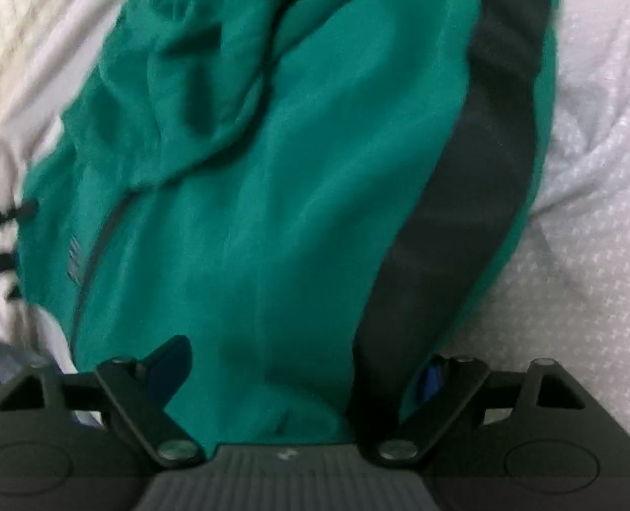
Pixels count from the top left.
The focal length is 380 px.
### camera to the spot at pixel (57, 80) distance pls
49.8 cm or so.

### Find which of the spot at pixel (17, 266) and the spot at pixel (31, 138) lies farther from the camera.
The spot at pixel (31, 138) is more distant.

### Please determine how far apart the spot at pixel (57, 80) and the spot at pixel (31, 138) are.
Roughly 12.0 cm.

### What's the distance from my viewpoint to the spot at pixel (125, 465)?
Close to 4.9 cm.

